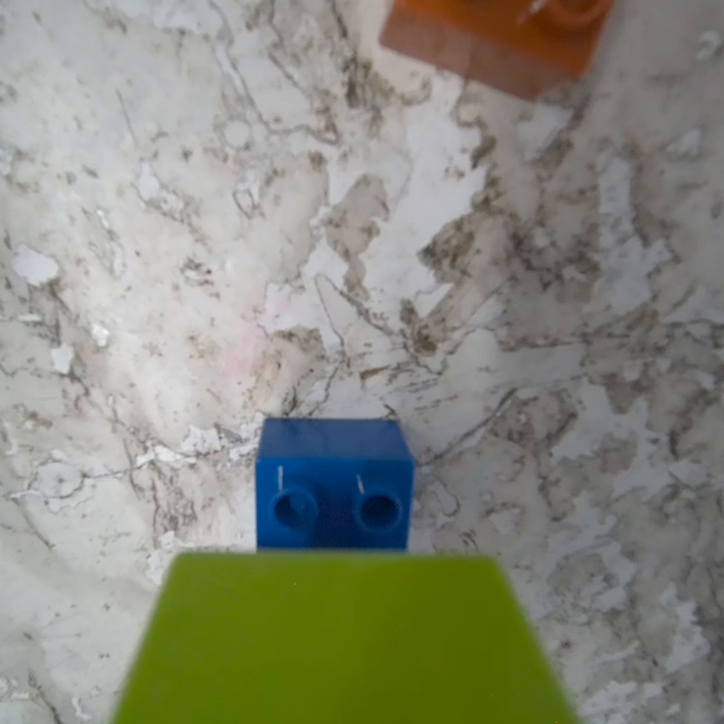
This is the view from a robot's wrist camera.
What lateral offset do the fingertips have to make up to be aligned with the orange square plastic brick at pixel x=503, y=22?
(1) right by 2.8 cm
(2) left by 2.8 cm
1
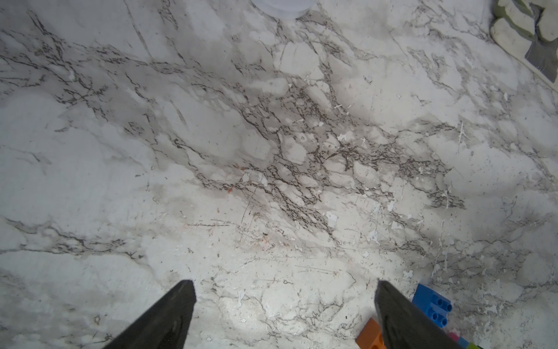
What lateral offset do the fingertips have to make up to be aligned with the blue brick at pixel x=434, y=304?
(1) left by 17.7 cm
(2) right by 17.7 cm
2
